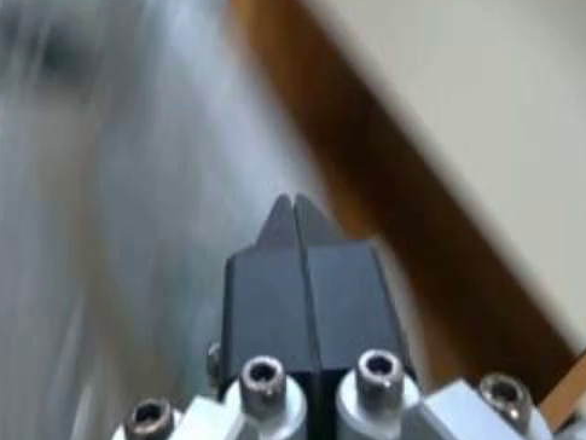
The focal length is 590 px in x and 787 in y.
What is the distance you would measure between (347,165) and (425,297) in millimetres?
165

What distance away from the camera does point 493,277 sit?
0.767 meters

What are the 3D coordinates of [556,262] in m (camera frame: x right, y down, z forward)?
(0.174, 0.021, 0.405)

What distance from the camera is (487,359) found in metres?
0.690

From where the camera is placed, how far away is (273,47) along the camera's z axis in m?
0.635

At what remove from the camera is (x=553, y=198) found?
1.308 ft

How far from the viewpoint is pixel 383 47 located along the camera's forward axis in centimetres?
48.1

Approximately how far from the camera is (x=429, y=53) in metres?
0.451

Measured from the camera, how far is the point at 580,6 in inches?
14.38

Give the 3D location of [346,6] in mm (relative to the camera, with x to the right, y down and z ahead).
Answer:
(45, -137, 501)

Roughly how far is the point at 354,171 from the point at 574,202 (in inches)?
15.94

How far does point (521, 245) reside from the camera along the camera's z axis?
0.421 meters

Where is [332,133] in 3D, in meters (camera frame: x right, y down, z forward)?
(0.053, -0.089, 0.802)

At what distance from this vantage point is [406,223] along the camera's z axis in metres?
0.764
